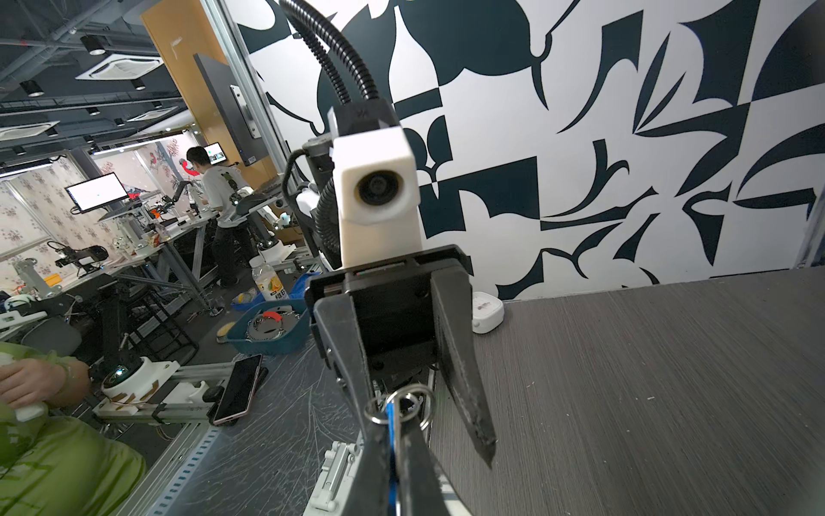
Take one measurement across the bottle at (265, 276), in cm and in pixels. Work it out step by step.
Actual span ≈ 14.3 cm
Edge pixels: (255, 257), (277, 300)
Apparent span = √((277 - 255)² + (300 - 257)²) = 48 px
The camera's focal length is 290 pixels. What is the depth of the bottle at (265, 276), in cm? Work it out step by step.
Depth = focal length · actual span / apparent span = 290 · 14.3 / 48 = 86.4 cm
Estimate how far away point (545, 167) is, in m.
0.60
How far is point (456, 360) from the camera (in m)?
0.13
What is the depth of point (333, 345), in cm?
13.7
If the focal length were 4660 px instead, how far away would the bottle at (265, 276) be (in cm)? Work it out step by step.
Depth = focal length · actual span / apparent span = 4660 · 14.3 / 48 = 1388.3 cm
